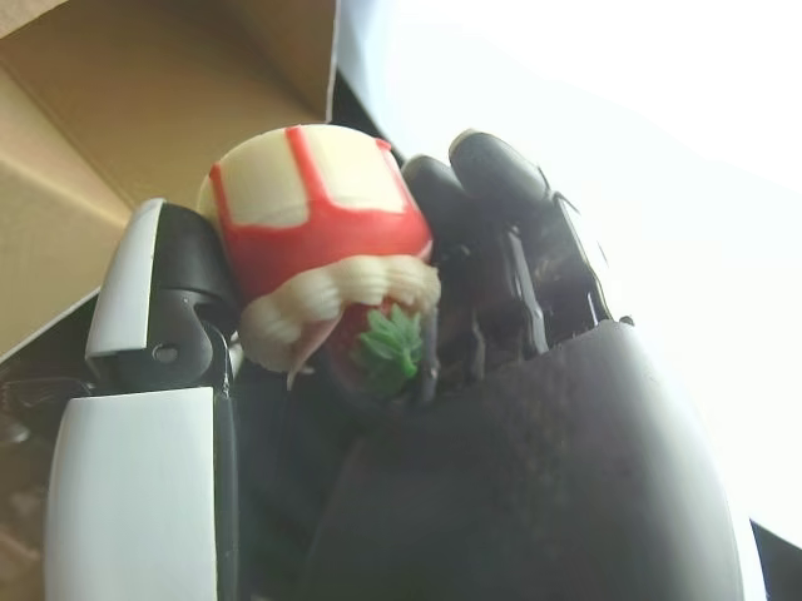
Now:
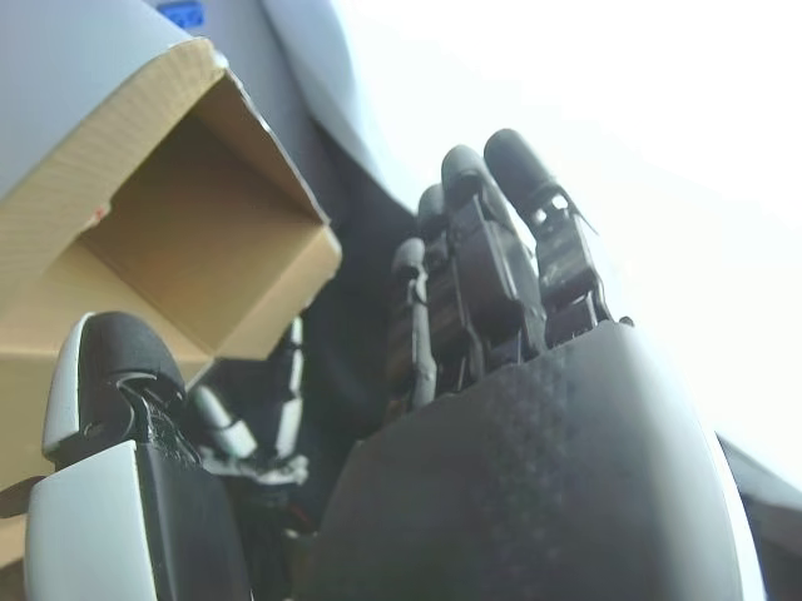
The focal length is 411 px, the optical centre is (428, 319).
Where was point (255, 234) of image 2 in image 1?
[235, 103]
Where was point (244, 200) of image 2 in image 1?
[229, 59]
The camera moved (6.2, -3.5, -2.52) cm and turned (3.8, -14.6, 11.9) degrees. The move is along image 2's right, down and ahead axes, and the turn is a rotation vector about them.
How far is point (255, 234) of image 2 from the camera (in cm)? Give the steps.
Match in image 1: (235, 103)
Lens distortion: small
Without the rotation = (235, 103) rotated by (-3.8, 14.6, -11.9) degrees = (322, 182)
Shift in x = 322 - 255 = 67 px
Pixels from centre = 322 - 428 = -106 px
Depth = (focal length * move right - pixels from centre * move ahead) / shift = (411 * 6.2 - (-106) * (-2.52)) / 67 = (2548.2 - 267.12) / 67 = 2281.08 / 67 = 34.0 cm
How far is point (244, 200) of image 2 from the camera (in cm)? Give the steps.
Match in image 1: (229, 59)
Lens distortion: small
Without the rotation = (229, 59) rotated by (-3.8, 14.6, -11.9) degrees = (311, 148)
Shift in x = 311 - 244 = 67 px
Pixels from centre = 311 - 428 = -117 px
Depth = (focal length * move right - pixels from centre * move ahead) / shift = (411 * 6.2 - (-117) * (-2.52)) / 67 = (2548.2 - 294.84) / 67 = 2253.36 / 67 = 33.6 cm
